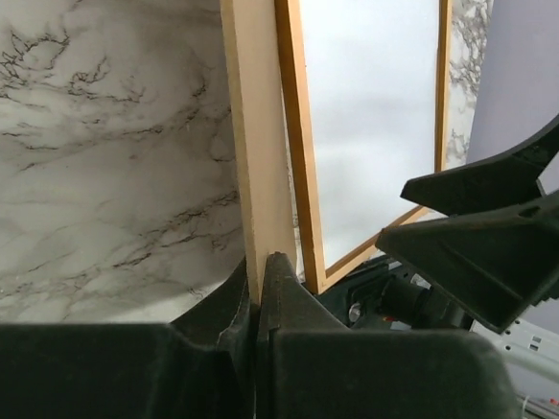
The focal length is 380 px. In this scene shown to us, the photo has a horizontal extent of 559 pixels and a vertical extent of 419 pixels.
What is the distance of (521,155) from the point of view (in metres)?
0.255

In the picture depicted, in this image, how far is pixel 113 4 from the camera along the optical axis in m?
0.252

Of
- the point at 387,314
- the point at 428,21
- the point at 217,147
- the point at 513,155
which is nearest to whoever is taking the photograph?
the point at 513,155

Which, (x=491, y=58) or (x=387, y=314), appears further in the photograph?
(x=491, y=58)

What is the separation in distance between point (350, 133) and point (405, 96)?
0.135 meters

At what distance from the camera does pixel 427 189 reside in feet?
0.955

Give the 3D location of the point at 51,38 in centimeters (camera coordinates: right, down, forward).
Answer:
(-14.1, -10.5, 23.2)

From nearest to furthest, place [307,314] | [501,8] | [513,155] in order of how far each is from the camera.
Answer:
[307,314] < [513,155] < [501,8]

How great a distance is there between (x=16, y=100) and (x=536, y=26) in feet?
2.599

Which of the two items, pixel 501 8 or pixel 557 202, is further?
pixel 501 8

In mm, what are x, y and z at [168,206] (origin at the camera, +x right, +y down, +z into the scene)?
(-91, -2, 310)

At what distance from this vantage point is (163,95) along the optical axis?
0.288 meters

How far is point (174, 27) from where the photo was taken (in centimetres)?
28.4

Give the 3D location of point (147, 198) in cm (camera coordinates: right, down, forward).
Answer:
(-10.4, -0.8, 29.6)

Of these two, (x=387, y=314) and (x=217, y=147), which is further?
(x=387, y=314)

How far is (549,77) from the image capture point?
65.1 cm

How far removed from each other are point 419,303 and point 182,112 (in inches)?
16.79

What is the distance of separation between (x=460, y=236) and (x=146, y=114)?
230mm

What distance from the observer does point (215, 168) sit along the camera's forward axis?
33.4 centimetres

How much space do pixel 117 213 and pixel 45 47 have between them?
116 mm

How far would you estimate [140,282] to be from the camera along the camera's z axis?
1.003 feet

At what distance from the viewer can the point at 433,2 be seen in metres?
0.527

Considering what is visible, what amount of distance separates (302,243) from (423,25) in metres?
0.357
